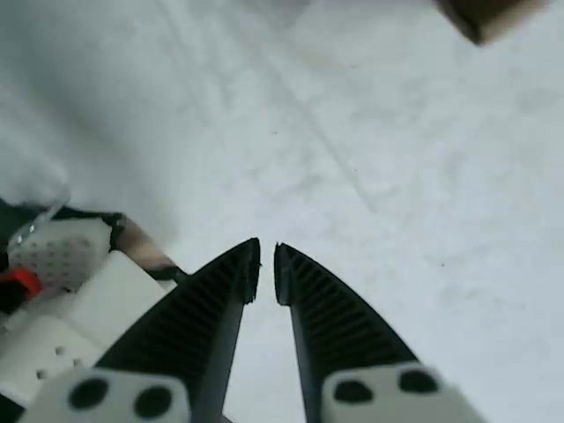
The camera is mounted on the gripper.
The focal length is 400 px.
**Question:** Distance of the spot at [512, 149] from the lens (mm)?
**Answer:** ~163 millimetres

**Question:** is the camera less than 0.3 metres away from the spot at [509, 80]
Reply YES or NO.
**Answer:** YES

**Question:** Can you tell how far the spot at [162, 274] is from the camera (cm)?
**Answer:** ~23.8 centimetres

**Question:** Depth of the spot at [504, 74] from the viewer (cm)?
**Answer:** ~15.0 centimetres

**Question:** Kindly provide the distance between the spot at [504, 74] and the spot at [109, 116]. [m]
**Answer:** ~0.172 metres

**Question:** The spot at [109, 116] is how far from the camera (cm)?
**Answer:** ~19.0 centimetres

